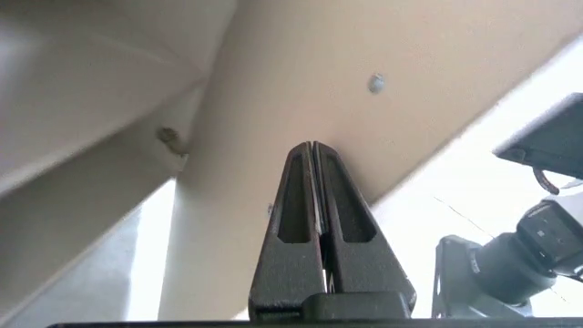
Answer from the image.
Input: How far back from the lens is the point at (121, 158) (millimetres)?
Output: 627 mm
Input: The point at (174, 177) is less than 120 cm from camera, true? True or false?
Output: True
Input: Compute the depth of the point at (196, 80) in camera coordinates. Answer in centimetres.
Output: 46.7 cm
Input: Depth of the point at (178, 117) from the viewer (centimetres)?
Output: 54.3 cm
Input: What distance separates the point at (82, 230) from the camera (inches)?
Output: 20.1 in
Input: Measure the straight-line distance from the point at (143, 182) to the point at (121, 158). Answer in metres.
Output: 0.071 m
